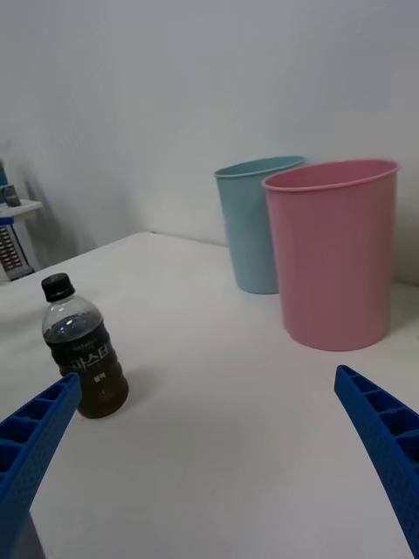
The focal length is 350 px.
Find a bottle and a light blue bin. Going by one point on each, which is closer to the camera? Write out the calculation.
Bottle: at (74, 333), depth: about 37.6 cm
Light blue bin: at (242, 195), depth: about 56.8 cm
Compare the depths: 37.6 < 56.8
Closer: bottle
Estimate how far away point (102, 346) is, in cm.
40.1
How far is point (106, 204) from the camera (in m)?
1.41
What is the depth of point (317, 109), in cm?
57.9
